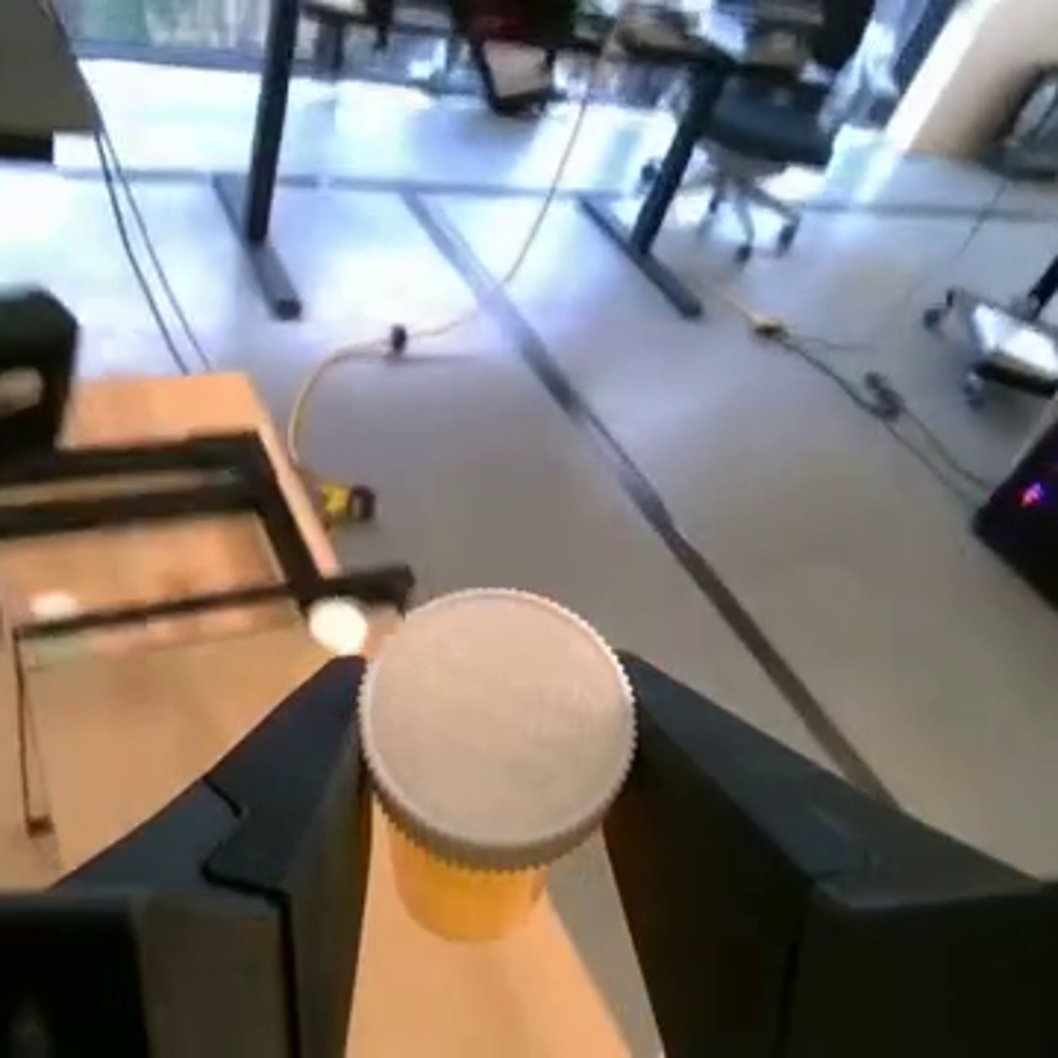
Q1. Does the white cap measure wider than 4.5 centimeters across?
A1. No.

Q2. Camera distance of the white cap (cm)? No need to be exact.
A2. 9 centimeters or so.

